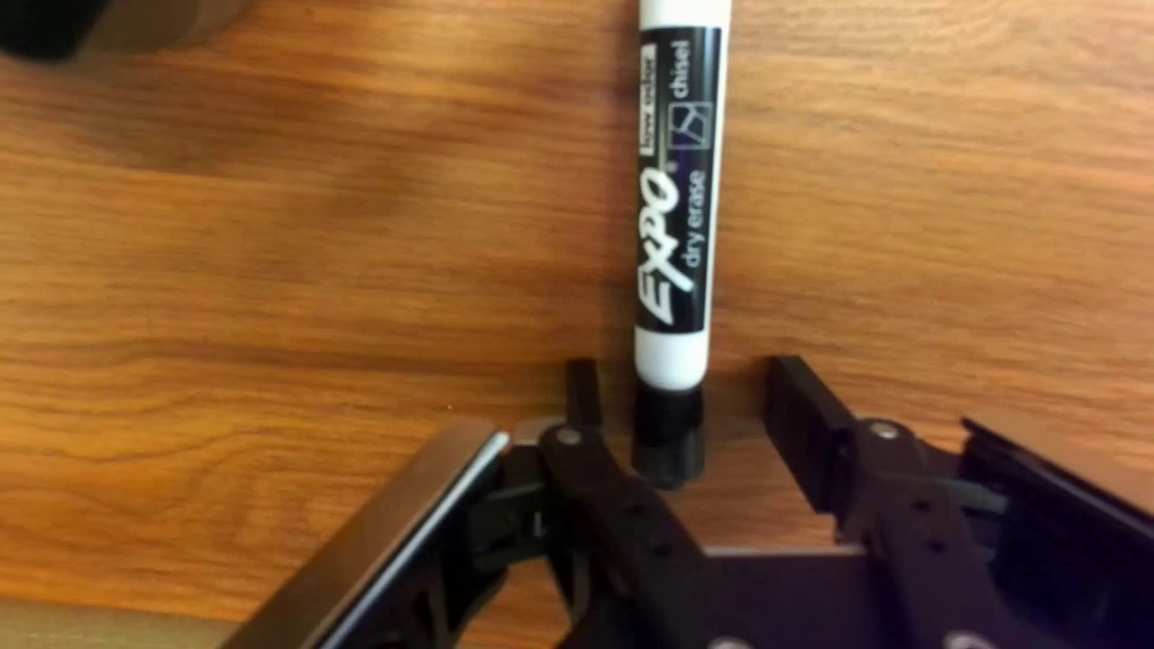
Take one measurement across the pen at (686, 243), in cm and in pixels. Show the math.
True span ~ 1.8 cm
Edges: (637, 243), (713, 244)
Span in the image = sqrt((713 - 637)**2 + (244 - 243)**2) = 76 px
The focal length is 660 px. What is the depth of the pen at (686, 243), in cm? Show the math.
Distance = focal length * true span / span in the image = 660 * 1.8 / 76 = 15.6 cm
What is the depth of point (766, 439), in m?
0.180
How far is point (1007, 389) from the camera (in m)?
0.176
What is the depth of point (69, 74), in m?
0.150
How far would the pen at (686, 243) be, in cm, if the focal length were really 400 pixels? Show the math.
Distance = focal length * true span / span in the image = 400 * 1.8 / 76 = 9.5 cm
